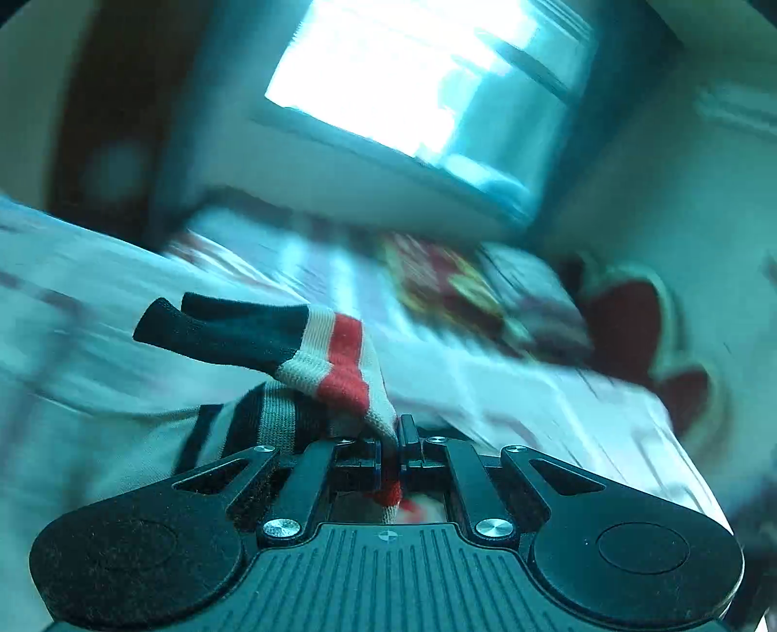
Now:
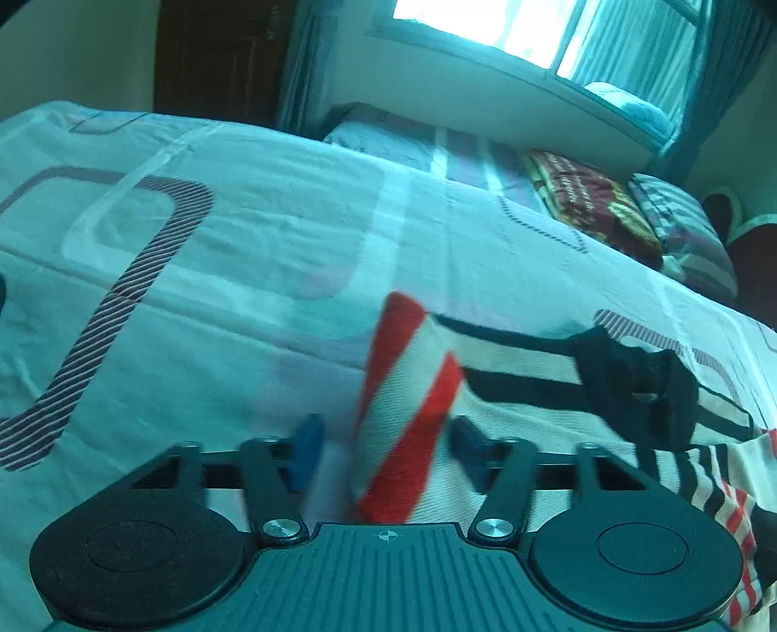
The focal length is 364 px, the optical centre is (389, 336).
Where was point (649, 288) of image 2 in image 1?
[440, 365]
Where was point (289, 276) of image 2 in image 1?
[137, 381]
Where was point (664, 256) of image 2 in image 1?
[510, 323]
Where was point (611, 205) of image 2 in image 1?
[454, 280]
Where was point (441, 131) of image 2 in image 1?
[301, 219]
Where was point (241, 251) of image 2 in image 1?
[106, 361]
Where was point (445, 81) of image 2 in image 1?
[308, 168]
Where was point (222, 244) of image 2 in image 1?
[94, 355]
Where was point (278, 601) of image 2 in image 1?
on the gripper
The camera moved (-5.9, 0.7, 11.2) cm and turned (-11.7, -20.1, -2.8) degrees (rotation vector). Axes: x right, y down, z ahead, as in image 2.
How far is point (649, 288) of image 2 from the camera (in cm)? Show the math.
In image 1: (440, 365)
Lens distortion: too large to triangulate
Estimated depth ≈ 35.3 cm
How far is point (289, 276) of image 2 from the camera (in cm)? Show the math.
In image 1: (137, 381)
Lens distortion: too large to triangulate
Estimated depth ≈ 21.8 cm
